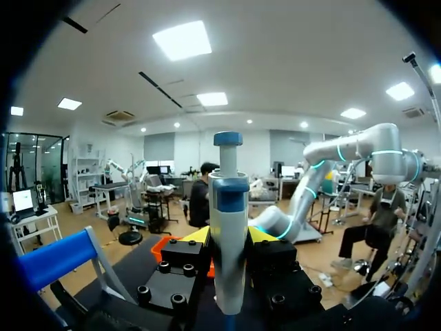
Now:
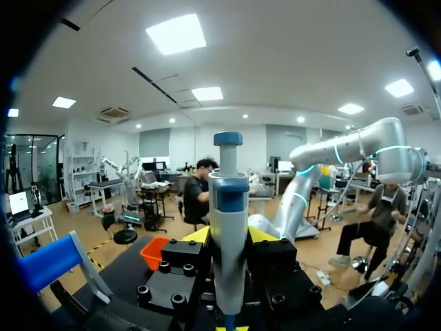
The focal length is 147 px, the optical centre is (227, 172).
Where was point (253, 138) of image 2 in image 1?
[257, 143]
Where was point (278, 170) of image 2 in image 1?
[281, 175]
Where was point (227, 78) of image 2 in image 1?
[232, 84]
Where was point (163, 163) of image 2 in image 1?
[168, 167]
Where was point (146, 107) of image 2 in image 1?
[151, 111]
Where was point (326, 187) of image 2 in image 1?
[329, 192]
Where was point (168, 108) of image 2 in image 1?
[173, 112]
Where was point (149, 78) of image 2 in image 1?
[155, 83]
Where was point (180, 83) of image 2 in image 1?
[185, 88]
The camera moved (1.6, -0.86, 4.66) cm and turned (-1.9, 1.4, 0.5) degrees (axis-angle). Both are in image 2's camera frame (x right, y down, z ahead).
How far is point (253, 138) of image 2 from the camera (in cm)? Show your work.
Match in image 1: (257, 143)
Lens distortion: small
Without the rotation = (257, 143) rotated by (1.9, -1.4, -0.5) degrees = (253, 138)
Shift in x = 253 - 253 = 0 px, too small to triangulate
Depth: about 522.3 cm
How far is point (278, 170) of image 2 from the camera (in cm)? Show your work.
Match in image 1: (281, 175)
Lens distortion: small
Without the rotation = (281, 175) rotated by (1.9, -1.4, -0.5) degrees = (277, 170)
Shift in x = 277 - 278 = -1 px, too small to triangulate
Depth: about 503.6 cm
